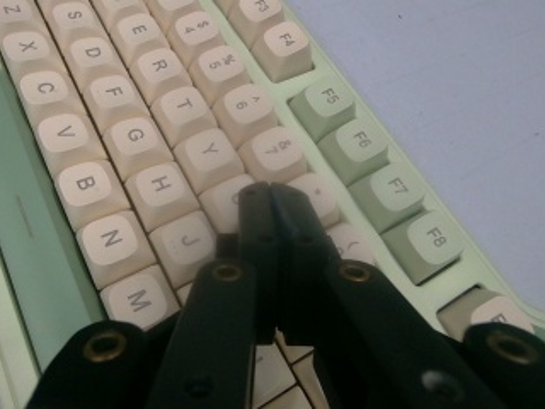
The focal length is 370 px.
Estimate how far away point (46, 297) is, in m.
0.094
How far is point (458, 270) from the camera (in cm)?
11.5
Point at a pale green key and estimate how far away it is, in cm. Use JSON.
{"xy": [324, 106], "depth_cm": 12.5}
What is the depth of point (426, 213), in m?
0.111
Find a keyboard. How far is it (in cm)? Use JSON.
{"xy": [108, 108], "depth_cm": 11.9}
